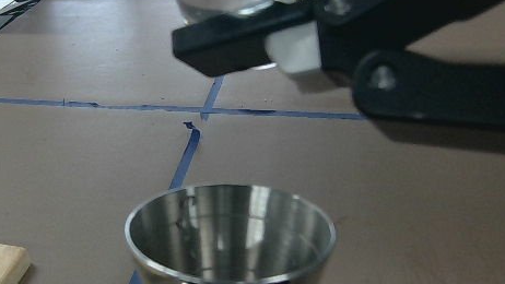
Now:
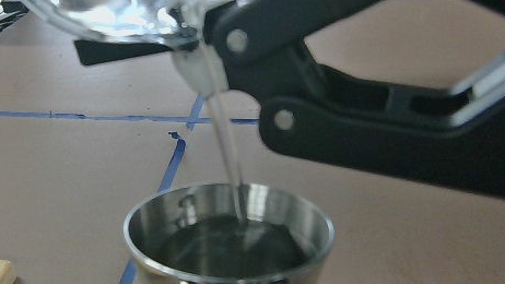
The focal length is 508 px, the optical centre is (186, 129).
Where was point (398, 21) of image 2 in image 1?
hidden
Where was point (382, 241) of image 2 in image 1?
[401, 235]
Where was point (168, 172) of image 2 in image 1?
[183, 162]
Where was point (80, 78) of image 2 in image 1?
[93, 67]
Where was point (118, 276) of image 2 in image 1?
[133, 265]
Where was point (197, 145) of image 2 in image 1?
[212, 136]
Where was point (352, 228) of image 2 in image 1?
[370, 222]
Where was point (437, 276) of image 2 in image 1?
[458, 272]
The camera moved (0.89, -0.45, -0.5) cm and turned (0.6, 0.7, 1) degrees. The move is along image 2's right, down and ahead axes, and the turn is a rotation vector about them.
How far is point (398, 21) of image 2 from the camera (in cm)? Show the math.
Match in image 1: hidden, so can't triangulate
Estimated depth ≈ 75.7 cm
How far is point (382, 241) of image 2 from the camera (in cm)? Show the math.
Match in image 1: (401, 235)
Lens distortion: small
Corrected for the turn = (401, 235) rotated by (-0.6, -0.7, -1) degrees = (396, 236)
Disparity in x = 396 - 382 = 14 px
Pixels from centre = 396 - 186 = 210 px
Depth = (focal length · move right - pixels from centre · move ahead) / disparity = (508 · 0.89 - 210 · (-0.5)) / 14 = (452.12 - (-105)) / 14 = 557.12 / 14 = 39.8 cm
